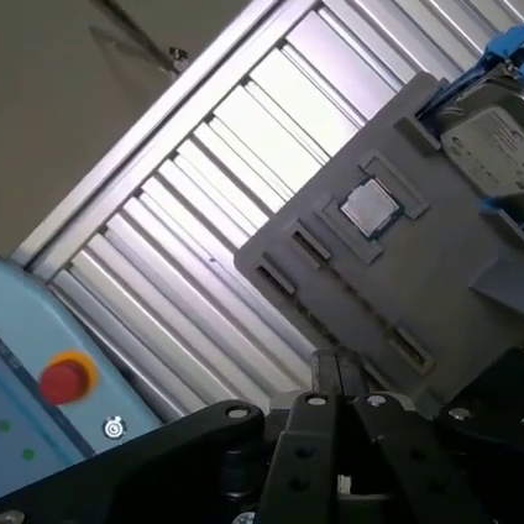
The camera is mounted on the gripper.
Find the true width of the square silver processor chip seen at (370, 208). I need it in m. 0.033 m
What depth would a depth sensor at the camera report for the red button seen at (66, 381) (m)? 0.328 m
